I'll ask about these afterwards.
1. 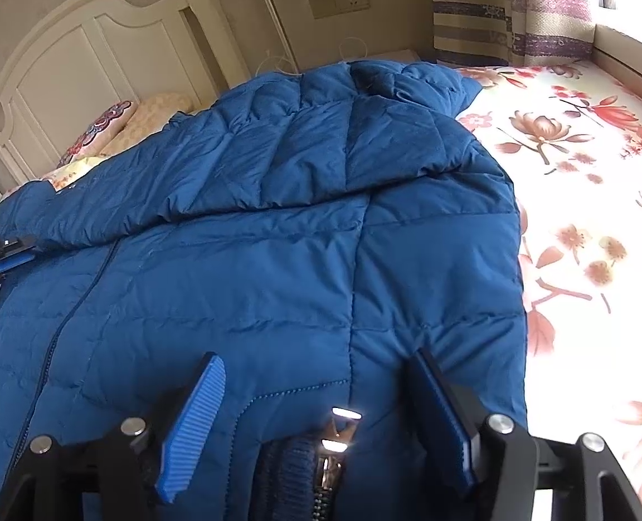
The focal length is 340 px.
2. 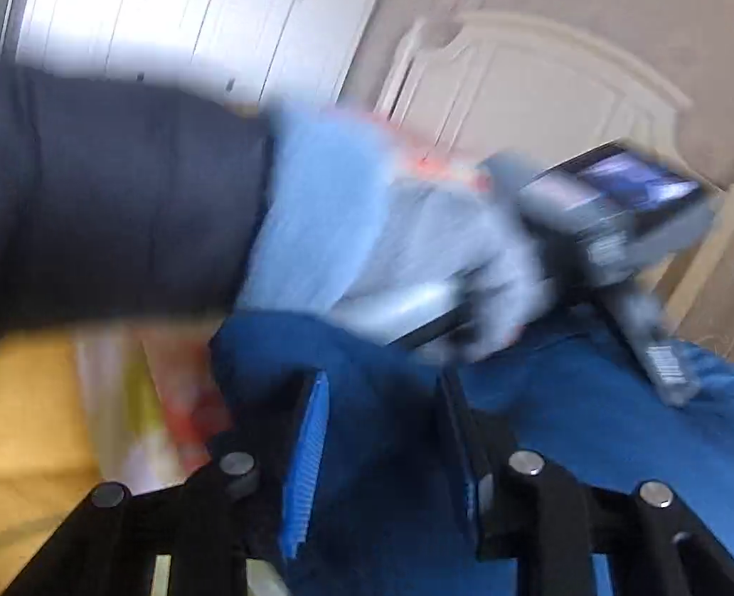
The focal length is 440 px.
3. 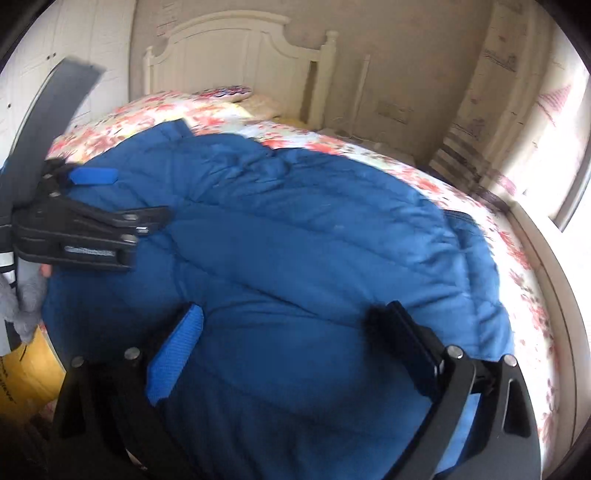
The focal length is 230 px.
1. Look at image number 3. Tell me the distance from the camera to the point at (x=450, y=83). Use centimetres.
71 cm.
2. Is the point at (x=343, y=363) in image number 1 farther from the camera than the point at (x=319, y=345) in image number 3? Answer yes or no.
Yes.
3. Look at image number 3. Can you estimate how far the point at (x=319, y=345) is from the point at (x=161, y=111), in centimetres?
57 cm.
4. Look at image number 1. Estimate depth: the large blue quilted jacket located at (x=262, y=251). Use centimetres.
16 cm.
